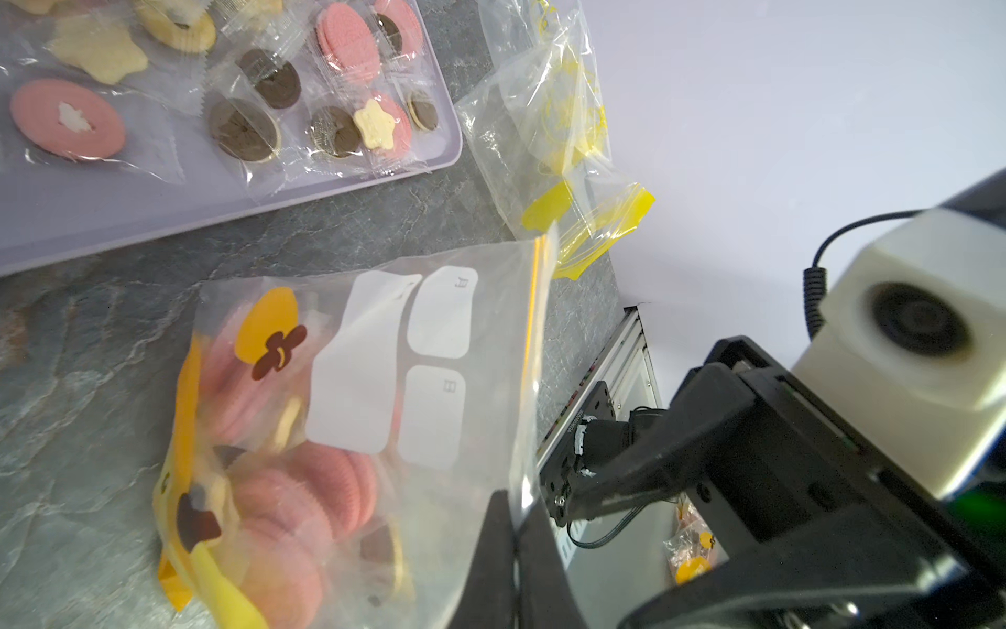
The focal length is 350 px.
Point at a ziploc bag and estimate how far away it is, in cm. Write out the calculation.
Pixel: (532, 112)
Edges: (475, 159), (603, 110)
Span in the image = √((603 - 475)² + (159 - 110)²) = 137 px
Physical span ≈ 13.2 cm
Depth = focal length × physical span / span in the image = 350 × 13.2 / 137 = 33.7 cm
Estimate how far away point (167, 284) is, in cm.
17.6
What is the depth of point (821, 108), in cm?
45.8
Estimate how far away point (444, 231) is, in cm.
32.3
